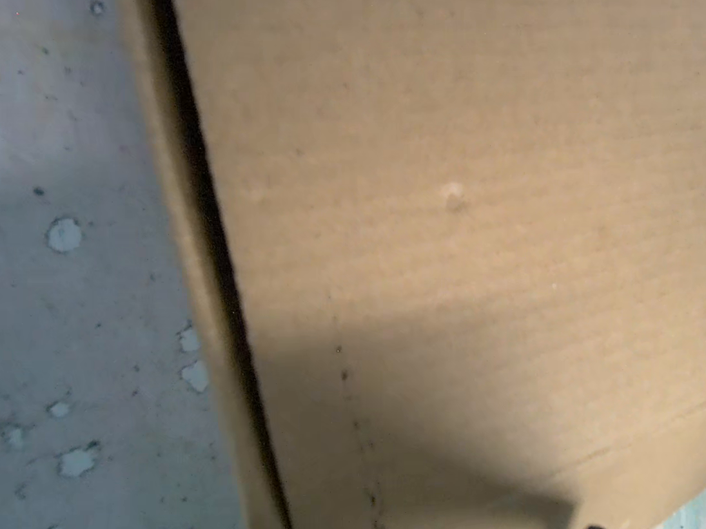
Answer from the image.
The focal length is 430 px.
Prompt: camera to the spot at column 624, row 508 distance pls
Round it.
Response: 10 centimetres

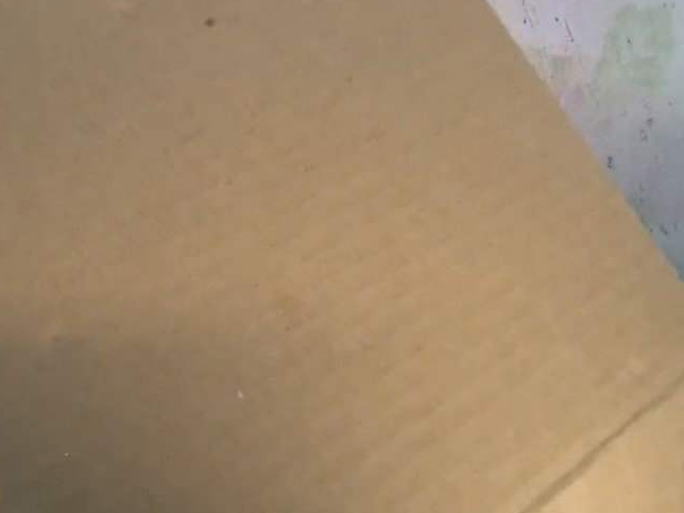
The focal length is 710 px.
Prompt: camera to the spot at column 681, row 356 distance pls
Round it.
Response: 14 centimetres

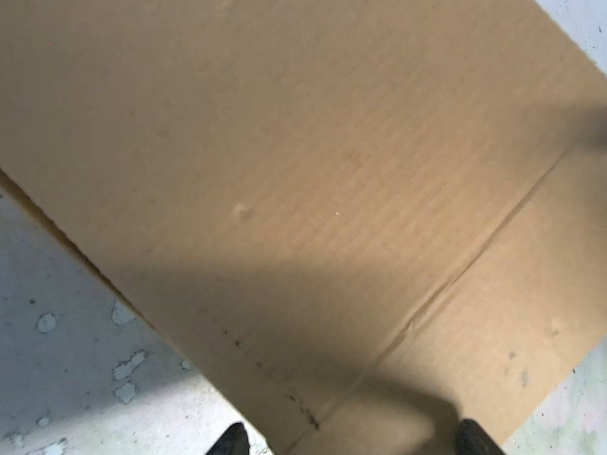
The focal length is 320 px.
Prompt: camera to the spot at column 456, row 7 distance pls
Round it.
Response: 10 centimetres

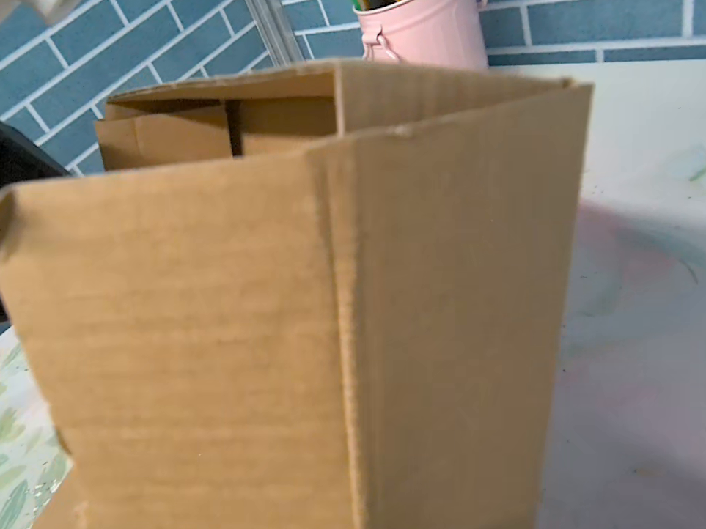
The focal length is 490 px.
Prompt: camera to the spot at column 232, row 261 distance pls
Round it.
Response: 6 centimetres

